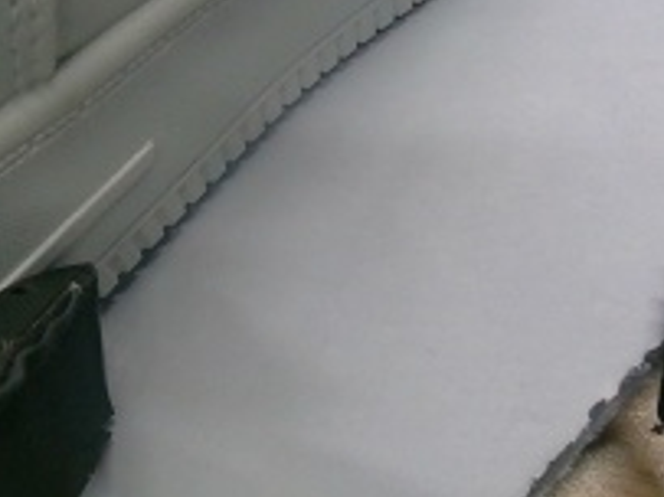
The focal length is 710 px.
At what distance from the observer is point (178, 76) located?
0.100 metres

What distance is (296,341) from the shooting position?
4.18 inches

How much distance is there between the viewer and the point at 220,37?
104mm

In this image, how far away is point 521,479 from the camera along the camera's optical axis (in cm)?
9.2

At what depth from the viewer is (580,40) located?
0.134 m

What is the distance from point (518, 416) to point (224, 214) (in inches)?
2.26

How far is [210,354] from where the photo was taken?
10.7cm

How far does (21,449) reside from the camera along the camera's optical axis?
6.6 cm

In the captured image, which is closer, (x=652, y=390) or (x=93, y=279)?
(x=93, y=279)

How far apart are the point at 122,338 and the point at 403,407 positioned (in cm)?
4.1

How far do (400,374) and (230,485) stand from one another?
0.028 m

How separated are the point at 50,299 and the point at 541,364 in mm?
65

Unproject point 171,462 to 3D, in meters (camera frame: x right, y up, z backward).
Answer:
(-0.022, -0.030, -0.098)

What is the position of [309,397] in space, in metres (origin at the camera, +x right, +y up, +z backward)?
(-0.003, -0.021, -0.101)

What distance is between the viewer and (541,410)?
9.6 centimetres

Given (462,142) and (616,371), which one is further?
(462,142)

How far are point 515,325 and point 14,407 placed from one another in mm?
68

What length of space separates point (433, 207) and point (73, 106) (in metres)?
0.058

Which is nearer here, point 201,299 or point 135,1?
point 135,1

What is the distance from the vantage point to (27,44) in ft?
0.257

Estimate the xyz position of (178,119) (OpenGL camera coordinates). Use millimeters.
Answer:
(-23, 19, -104)
